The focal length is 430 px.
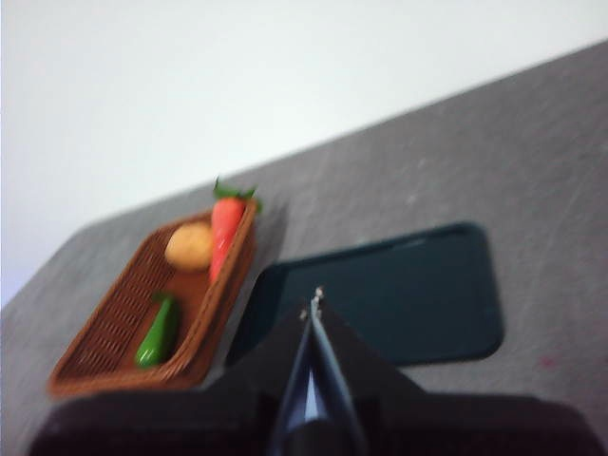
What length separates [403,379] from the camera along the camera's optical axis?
0.279ft

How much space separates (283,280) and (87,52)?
1.867 ft

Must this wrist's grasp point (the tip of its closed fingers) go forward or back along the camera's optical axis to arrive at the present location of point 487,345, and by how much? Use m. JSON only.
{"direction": "forward", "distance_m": 0.206}

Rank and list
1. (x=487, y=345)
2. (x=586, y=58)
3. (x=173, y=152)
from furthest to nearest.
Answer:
(x=173, y=152) → (x=586, y=58) → (x=487, y=345)

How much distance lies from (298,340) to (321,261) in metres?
0.41

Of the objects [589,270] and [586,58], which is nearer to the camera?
[589,270]

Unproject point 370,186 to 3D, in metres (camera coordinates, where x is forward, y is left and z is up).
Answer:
(0.601, -0.082, 0.056)

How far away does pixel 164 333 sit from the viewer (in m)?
0.47

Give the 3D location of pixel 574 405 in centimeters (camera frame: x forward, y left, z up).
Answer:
(27.5, -16.8, -11.5)

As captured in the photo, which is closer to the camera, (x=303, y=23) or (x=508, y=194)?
(x=508, y=194)

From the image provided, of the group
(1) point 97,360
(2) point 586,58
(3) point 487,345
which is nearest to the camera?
(3) point 487,345

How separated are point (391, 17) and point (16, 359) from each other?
2.547 ft

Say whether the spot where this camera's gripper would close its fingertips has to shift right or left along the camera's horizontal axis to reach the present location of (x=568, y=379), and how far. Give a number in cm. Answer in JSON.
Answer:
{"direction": "right", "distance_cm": 17.2}

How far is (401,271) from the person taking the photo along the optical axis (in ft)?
1.43

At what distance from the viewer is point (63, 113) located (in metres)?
0.83

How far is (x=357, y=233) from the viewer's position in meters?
0.53

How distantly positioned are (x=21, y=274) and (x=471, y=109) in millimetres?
1138

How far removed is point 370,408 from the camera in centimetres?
6.5

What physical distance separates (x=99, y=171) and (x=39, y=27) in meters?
0.29

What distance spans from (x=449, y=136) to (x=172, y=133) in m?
0.52

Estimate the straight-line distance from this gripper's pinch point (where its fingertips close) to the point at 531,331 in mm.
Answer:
268

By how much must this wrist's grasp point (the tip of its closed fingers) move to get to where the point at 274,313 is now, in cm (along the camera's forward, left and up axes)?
(34.9, 4.2, -6.7)

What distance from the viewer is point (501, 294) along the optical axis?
36.5 cm

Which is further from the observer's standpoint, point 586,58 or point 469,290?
point 586,58

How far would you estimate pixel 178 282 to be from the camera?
59.7 centimetres

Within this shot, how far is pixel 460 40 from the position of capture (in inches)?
26.06

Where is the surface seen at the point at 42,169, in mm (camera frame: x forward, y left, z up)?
(925, 578, 123)
